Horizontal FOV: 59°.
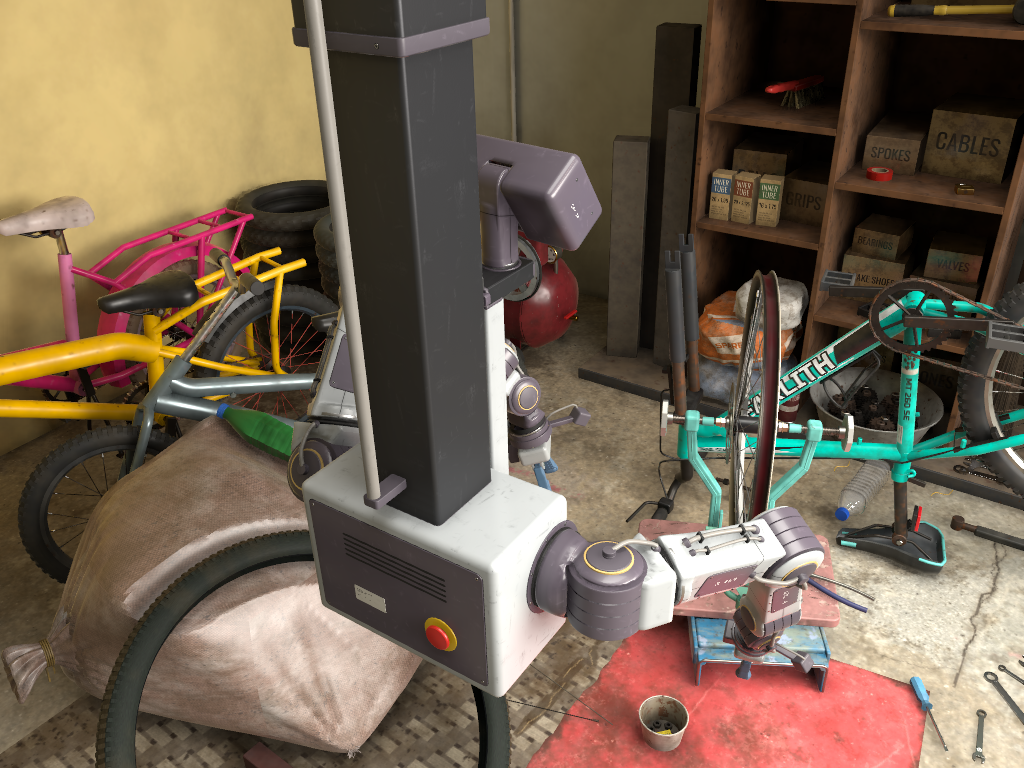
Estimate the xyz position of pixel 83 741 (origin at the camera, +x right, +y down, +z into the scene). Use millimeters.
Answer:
(-820, 684, 1730)

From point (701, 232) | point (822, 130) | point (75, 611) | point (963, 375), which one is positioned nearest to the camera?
point (75, 611)

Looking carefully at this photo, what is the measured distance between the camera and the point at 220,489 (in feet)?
5.53

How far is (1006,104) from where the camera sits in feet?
7.44

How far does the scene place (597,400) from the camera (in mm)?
2772

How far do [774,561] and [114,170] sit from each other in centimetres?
229.6

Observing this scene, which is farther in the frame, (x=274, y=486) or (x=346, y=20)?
(x=274, y=486)

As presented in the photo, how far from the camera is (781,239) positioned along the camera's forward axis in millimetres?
2420

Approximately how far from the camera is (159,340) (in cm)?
217.5

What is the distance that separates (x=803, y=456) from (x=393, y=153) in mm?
1196

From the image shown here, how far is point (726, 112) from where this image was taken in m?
2.39

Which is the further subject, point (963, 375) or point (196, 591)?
point (963, 375)

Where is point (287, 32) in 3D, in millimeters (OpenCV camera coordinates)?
(-755, -1182, 3042)

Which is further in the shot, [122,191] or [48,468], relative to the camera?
[122,191]

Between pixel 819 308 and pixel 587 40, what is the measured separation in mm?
1212

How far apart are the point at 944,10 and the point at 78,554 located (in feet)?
7.17

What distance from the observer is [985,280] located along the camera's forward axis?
2.18 metres

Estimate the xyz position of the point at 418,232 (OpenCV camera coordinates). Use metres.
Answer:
(-0.089, -0.144, 0.859)

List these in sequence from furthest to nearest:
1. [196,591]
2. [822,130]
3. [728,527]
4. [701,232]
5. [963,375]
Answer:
[701,232], [822,130], [963,375], [196,591], [728,527]

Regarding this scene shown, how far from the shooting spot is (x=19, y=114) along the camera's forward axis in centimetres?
237.9

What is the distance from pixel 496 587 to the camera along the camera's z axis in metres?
0.99

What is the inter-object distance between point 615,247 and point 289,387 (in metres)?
1.13

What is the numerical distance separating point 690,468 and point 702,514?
13.0cm
